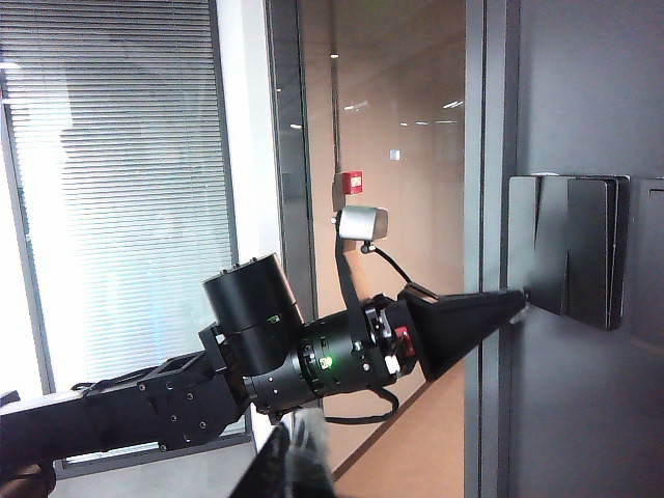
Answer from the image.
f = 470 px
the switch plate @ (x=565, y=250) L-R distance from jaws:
right 14.4 cm
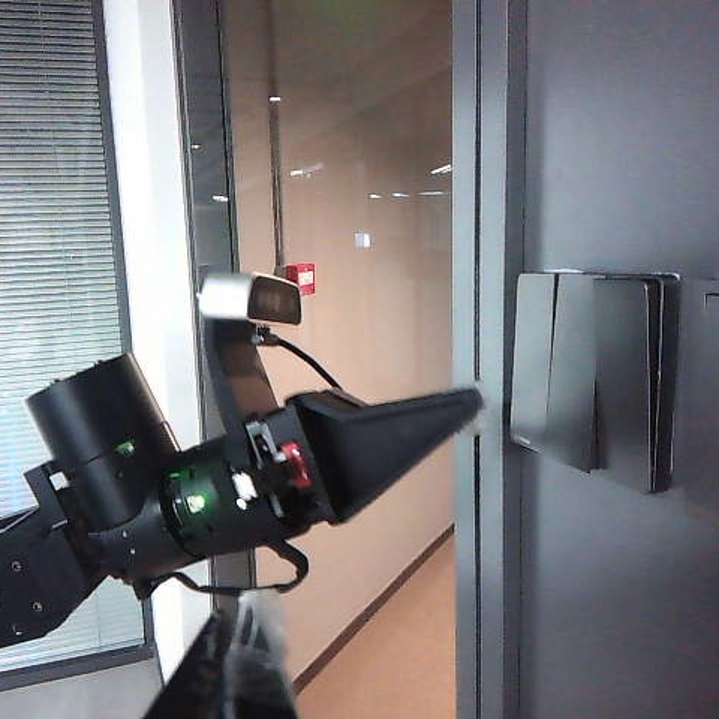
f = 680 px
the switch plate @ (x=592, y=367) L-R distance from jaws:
right 13.1 cm
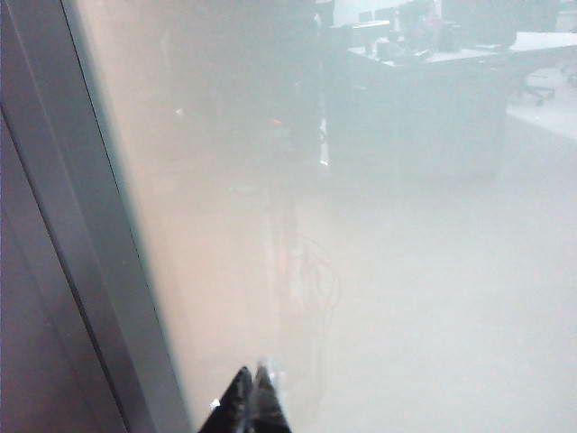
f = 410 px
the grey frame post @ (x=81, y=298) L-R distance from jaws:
left 17.2 cm
